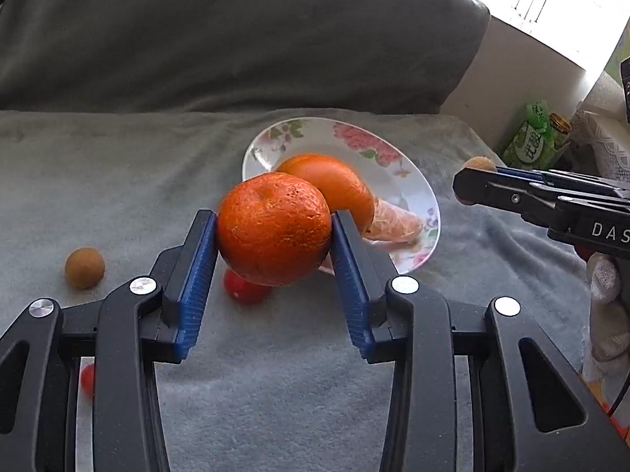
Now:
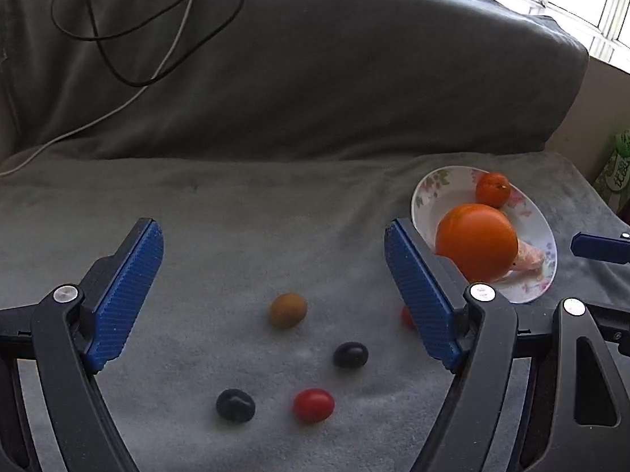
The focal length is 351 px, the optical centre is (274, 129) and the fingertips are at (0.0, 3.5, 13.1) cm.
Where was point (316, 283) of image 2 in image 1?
[125, 240]
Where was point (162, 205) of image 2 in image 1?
out of view
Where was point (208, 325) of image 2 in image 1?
[6, 280]
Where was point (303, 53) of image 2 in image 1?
out of view
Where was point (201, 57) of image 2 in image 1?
[32, 0]
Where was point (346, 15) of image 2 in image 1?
out of view
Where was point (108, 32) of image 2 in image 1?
out of view
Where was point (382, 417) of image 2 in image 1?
[192, 409]
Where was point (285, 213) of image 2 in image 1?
[104, 164]
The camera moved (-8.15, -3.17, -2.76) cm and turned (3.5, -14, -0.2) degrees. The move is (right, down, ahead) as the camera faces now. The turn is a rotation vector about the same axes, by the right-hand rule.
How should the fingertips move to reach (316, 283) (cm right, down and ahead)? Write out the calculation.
Same point in image 1: (125, 240)
Lens distortion: too large to triangulate
Depth by eye ≈ 25.7 cm
Right of the camera ≈ 3.4 cm
Down from the camera ≈ 12.2 cm
From the fingertips = (right, down, depth) - fingertips = (3.4, 12.2, 25.7) - (0.0, 3.5, 13.1) = (3.4, 8.7, 12.6) cm
Between the fingers? no
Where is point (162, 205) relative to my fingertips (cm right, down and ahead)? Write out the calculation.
Same point in image 1: out of view, so can't triangulate
Depth by eye ≈ 29.9 cm
Right of the camera ≈ -10.0 cm
Down from the camera ≈ 6.8 cm
From the fingertips = (right, down, depth) - fingertips = (-10.0, 6.8, 29.9) - (0.0, 3.5, 13.1) = (-10.0, 3.3, 16.8) cm
Between the fingers? no
